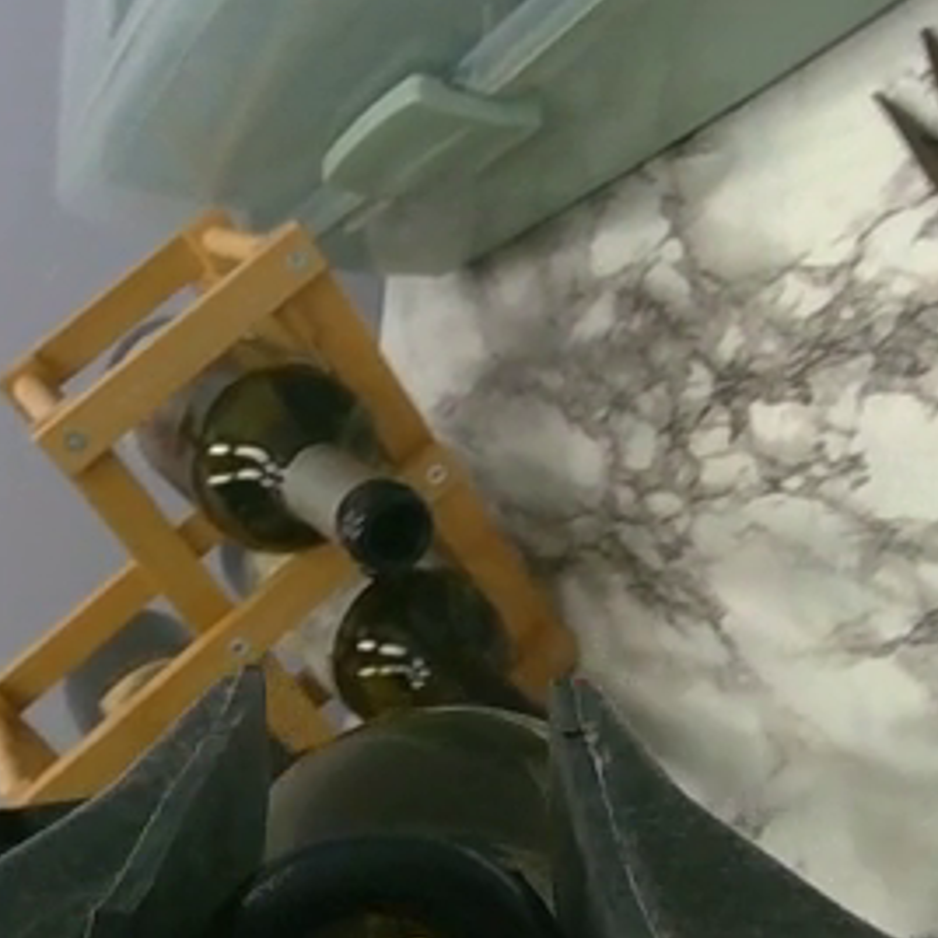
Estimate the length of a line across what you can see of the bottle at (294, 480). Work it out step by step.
Actual span ≈ 6.8 cm
Endpoints: (235, 540), (363, 411)
Span in pixels = √((363 − 235)² + (540 − 411)²) = 182 px
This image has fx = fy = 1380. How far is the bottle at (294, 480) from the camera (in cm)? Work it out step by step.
Depth = focal length × actual span ÷ span in pixels = 1380 × 6.8 ÷ 182 = 51.6 cm
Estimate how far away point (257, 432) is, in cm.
49.7
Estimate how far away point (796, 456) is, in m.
0.489
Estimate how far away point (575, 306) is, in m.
0.633
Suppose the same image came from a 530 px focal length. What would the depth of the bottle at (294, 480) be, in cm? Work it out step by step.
Depth = focal length × actual span ÷ span in pixels = 530 × 6.8 ÷ 182 = 19.8 cm
